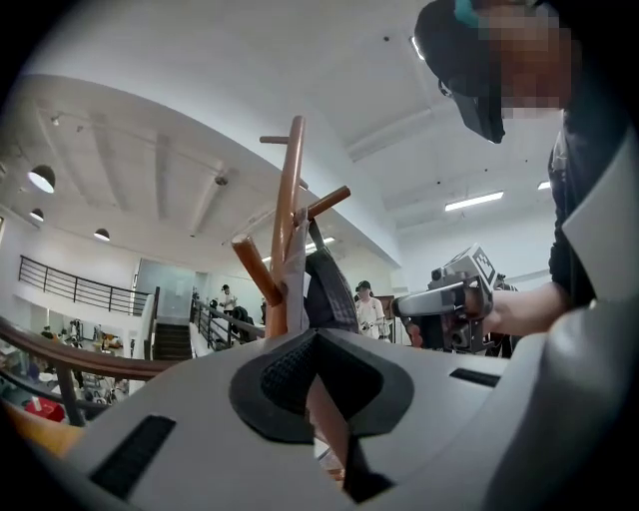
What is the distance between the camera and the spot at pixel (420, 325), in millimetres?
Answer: approximately 173 mm
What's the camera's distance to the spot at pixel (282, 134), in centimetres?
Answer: approximately 107.8 cm
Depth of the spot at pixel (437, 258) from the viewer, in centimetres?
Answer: approximately 316.3 cm
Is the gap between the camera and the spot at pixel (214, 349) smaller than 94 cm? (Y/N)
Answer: N
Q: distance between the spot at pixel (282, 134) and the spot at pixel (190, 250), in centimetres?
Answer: approximately 483.8 cm
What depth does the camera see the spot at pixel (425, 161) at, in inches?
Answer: approximately 80.3 in
